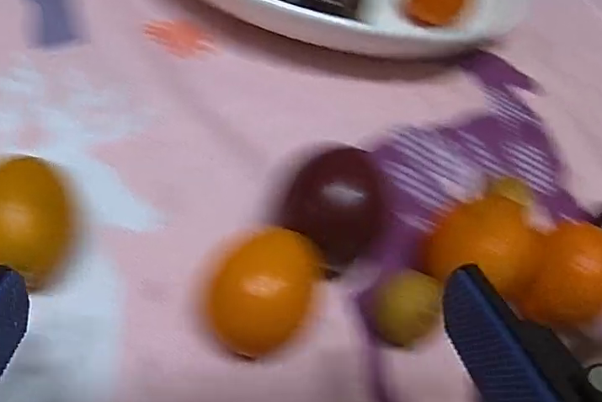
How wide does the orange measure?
3.1 cm wide.
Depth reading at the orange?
About 13.7 cm.
